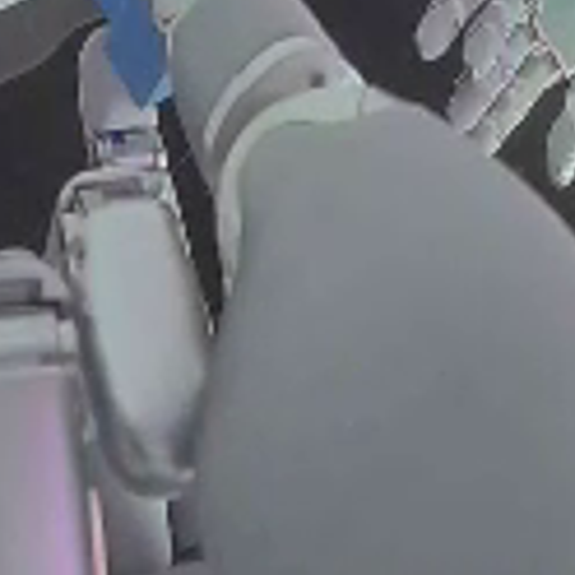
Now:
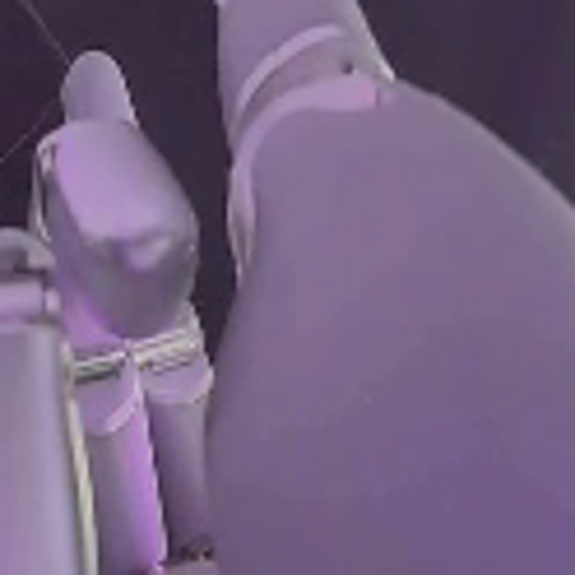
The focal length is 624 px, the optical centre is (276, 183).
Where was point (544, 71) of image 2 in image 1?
out of view
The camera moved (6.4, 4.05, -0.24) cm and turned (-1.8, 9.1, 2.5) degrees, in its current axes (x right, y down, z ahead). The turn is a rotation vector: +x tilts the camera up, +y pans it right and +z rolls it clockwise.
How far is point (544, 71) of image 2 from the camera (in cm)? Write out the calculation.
Same point in image 1: out of view, so can't triangulate
Depth by eye ≈ 109.1 cm
